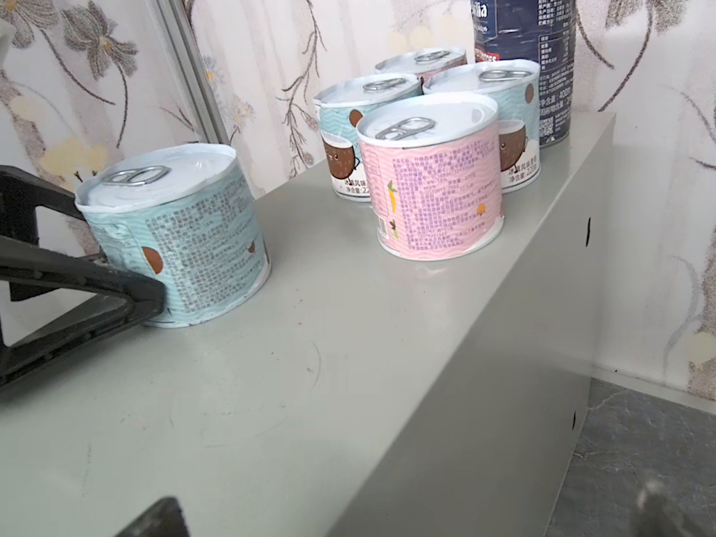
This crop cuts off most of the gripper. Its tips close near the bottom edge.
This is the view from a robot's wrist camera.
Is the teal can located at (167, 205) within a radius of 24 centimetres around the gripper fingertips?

yes

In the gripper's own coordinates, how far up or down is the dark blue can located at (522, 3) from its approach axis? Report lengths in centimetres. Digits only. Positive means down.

-9.8

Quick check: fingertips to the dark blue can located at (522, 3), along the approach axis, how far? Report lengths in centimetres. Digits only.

27.4

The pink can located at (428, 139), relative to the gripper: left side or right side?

right

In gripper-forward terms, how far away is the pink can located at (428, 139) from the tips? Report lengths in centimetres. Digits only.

14.8

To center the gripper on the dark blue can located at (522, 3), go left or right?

right

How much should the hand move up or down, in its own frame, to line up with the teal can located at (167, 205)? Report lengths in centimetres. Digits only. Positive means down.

-2.1

